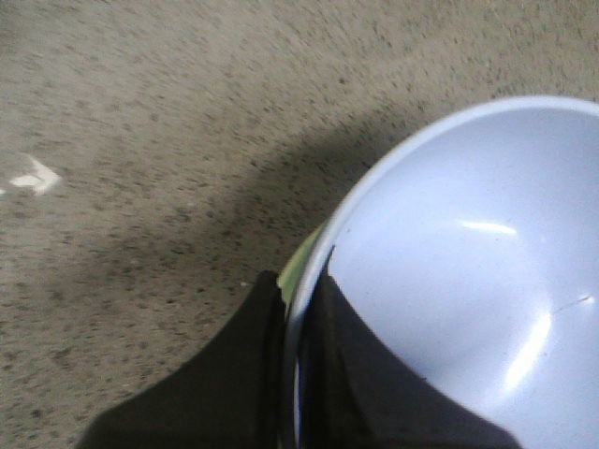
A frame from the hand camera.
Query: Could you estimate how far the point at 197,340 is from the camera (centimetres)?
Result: It's 20.5 cm away.
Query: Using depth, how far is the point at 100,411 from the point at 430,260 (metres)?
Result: It comes to 0.148 m.
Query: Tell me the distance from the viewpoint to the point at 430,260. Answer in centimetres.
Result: Its depth is about 16.6 cm.
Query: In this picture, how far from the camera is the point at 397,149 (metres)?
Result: Around 0.119 m.
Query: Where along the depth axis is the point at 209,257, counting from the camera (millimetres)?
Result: 214 mm from the camera.
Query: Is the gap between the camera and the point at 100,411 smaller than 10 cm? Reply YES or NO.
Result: NO
